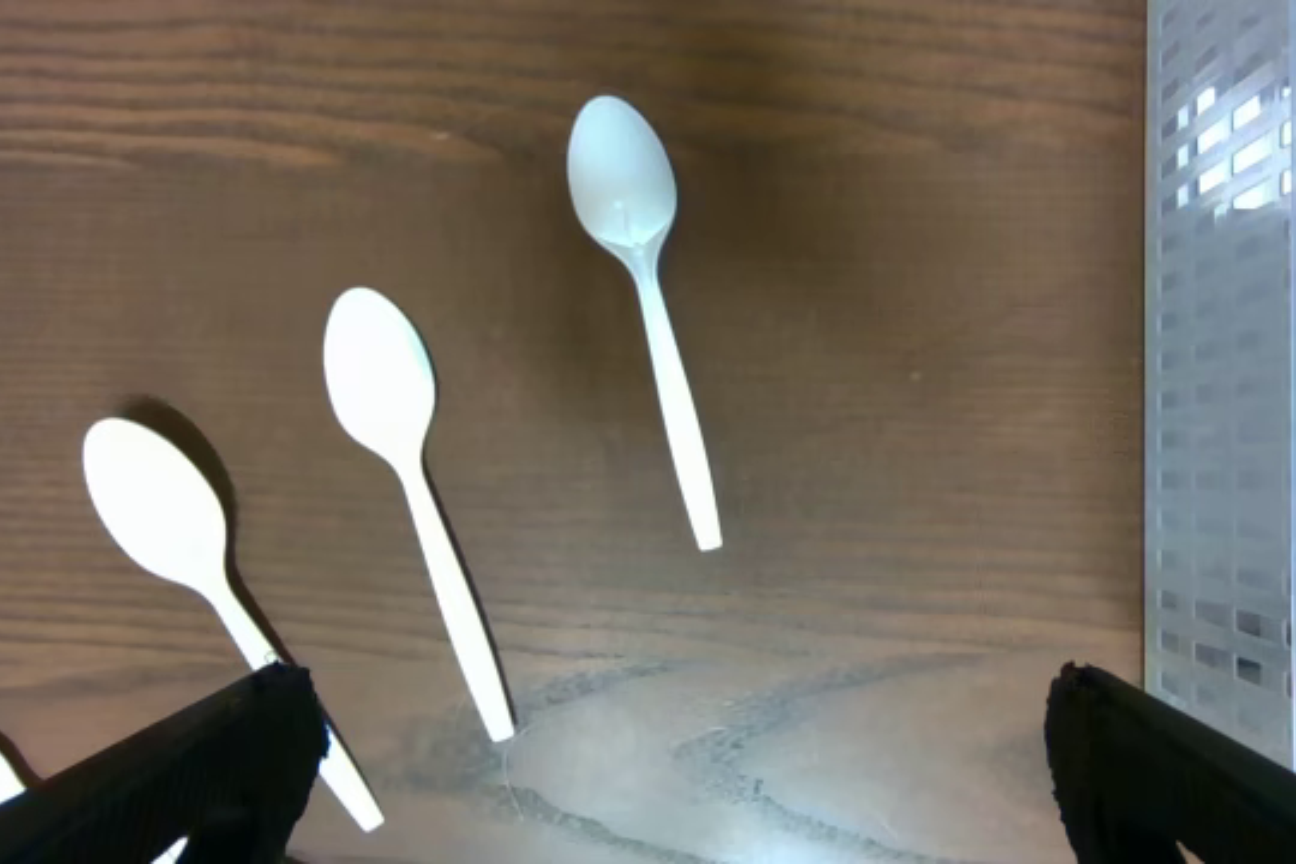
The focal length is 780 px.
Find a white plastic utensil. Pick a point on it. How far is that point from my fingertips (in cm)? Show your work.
Where the fingertips would meet: pixel (665, 710), depth: about 9.5 cm
White plastic utensil: pixel (615, 157), depth: about 28.1 cm
Forward = object depth - fingertip depth = 28.1 - 9.5 = 18.6 cm
Right of the fingertips: about -2.0 cm
Down from the fingertips: about -13.4 cm
Total distance = sqrt(forward^2 + right^2 + down^2) = sqrt(18.6^2 + (-2.0)^2 + (-13.4)^2) = 23.0 cm
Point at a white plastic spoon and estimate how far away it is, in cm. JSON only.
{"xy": [152, 493], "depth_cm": 27.0}
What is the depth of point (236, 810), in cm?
8.1
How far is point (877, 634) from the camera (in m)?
0.274
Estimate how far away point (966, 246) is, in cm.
28.0
